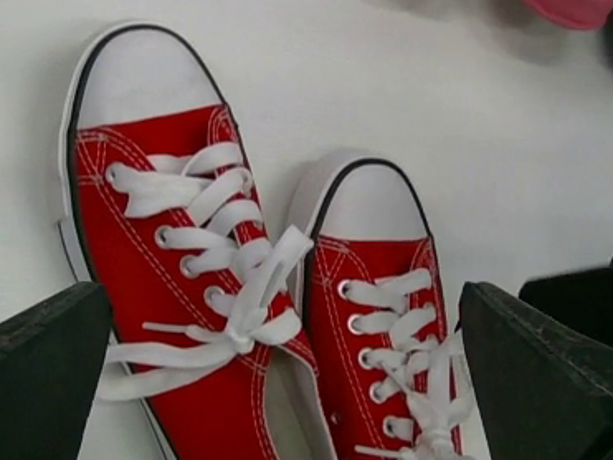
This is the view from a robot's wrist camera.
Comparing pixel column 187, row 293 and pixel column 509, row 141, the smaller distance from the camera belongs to pixel column 187, row 293.
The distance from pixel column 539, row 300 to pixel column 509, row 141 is 184 mm.
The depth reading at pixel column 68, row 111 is 270 mm.
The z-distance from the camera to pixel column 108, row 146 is 265 mm.
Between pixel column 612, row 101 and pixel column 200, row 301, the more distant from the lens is pixel column 612, row 101.
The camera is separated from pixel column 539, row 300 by 275 mm.
